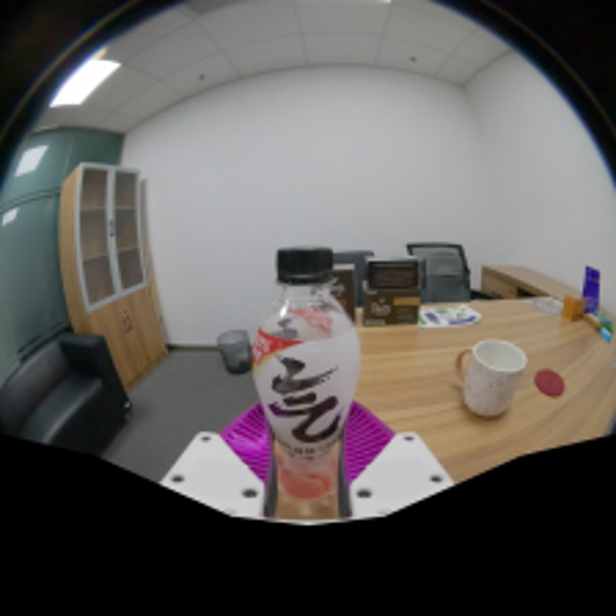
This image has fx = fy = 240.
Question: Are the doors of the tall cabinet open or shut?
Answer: They are shut.

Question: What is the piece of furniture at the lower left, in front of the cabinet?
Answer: It is a black armchair.

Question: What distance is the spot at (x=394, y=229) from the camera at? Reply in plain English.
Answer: It's 1689 mm away.

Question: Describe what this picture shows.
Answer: A gripper holds a clear plastic bottle with a black cap in an office, with a mug and boxes on a wooden desk and a tall cabinet by the wall.

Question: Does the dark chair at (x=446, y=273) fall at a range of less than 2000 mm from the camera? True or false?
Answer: True.

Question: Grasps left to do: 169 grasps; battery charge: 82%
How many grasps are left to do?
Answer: There are 169 grasps left to do.

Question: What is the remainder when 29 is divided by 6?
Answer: The remainder is 5.

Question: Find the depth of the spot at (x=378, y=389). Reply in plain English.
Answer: Approximately 342 mm.

